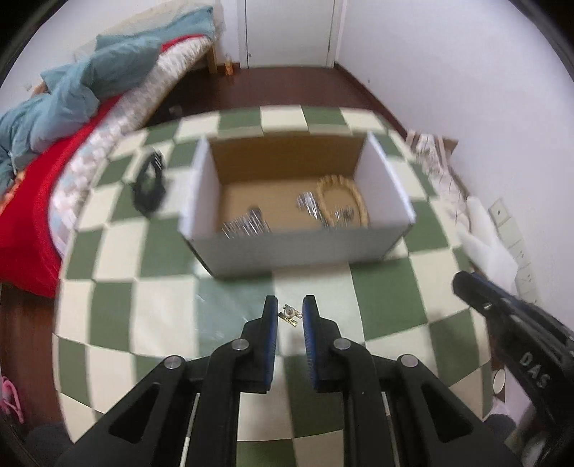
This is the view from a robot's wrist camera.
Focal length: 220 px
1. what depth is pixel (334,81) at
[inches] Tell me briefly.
Roughly 59.0 in from the viewpoint.
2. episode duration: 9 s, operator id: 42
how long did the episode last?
the episode lasted 9 seconds.
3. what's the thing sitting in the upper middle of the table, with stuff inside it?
an open white box
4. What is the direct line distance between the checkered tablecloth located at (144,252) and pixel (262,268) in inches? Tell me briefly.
Somewhere around 5.5 in.
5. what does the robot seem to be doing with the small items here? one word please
sorting
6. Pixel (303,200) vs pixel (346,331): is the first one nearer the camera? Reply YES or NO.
NO
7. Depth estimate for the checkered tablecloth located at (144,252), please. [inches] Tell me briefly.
I'd estimate 8.3 in.
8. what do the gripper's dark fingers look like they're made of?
they look like they're made of black plastic.
